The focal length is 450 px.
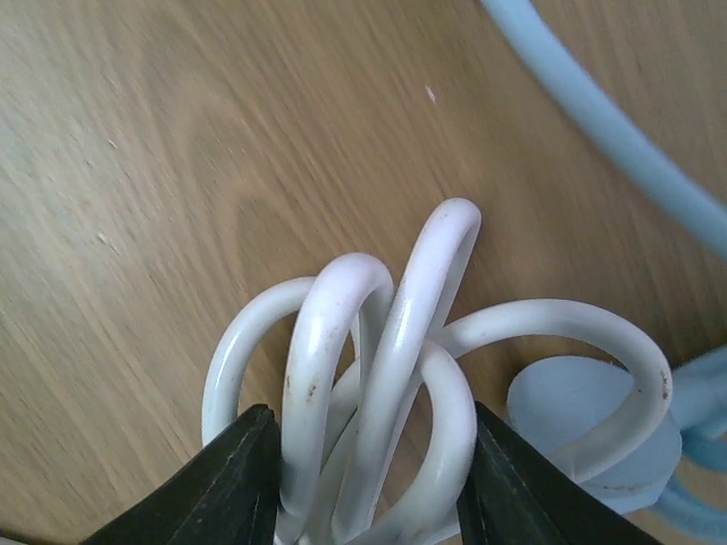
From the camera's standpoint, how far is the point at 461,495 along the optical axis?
0.087 m

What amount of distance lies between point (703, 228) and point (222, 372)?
0.414 ft

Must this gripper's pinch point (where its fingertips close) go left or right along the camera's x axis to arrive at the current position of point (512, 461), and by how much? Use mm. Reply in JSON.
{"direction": "right", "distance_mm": 21}

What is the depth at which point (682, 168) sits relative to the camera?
113mm

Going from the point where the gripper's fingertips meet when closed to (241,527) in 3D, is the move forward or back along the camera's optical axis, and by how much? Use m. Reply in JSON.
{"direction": "back", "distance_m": 0.020}

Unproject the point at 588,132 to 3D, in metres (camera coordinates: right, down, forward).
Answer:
(0.055, -0.035, 0.109)

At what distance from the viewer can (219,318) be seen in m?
0.107

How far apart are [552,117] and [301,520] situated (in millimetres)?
106

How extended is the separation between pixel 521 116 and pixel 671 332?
7.4cm

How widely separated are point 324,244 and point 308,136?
2.5 cm

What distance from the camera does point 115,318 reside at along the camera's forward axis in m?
0.104

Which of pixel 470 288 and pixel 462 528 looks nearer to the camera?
pixel 462 528

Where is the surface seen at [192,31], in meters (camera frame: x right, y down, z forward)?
(-0.037, -0.052, 0.094)

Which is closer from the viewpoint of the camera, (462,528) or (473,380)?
(462,528)

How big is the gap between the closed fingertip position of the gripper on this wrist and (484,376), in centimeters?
3.8

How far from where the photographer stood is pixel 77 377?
0.346ft

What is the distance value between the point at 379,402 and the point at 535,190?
6.6cm

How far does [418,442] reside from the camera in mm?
120

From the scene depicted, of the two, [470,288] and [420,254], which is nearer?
[420,254]

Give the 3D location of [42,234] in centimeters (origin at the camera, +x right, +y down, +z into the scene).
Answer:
(-7.2, -0.9, 9.8)

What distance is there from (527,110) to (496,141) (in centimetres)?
1.0

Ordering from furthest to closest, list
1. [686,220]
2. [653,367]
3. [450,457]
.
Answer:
[686,220]
[653,367]
[450,457]

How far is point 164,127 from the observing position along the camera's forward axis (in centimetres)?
9.7

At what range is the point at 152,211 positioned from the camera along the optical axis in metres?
0.101

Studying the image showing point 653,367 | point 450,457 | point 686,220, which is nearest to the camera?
point 450,457

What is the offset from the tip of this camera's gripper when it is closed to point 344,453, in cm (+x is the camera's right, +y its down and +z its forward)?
(-0.5, 0.8, 0.4)

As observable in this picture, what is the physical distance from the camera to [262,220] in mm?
104
